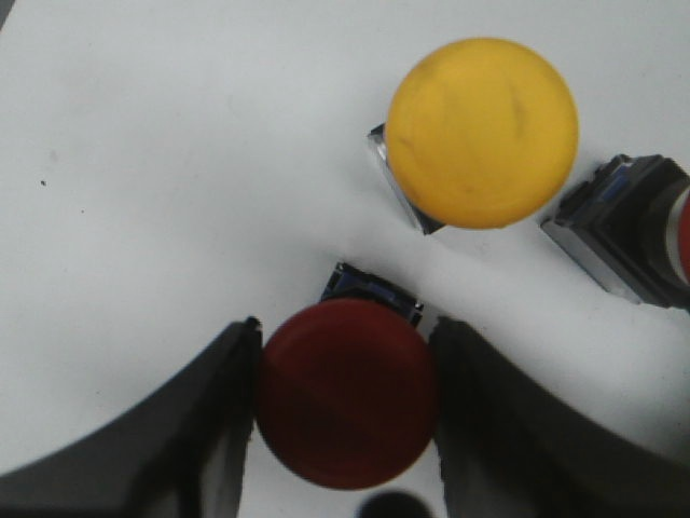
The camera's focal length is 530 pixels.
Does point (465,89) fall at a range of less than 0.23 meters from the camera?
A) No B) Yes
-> B) Yes
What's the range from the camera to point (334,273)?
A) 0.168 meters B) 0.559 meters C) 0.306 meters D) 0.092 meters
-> A) 0.168 meters
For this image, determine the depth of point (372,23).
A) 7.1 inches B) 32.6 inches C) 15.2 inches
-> A) 7.1 inches
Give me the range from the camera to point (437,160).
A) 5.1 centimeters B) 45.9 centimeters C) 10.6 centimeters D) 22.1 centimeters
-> C) 10.6 centimeters
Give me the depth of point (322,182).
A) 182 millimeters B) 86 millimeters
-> A) 182 millimeters
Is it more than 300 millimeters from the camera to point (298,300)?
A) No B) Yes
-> A) No
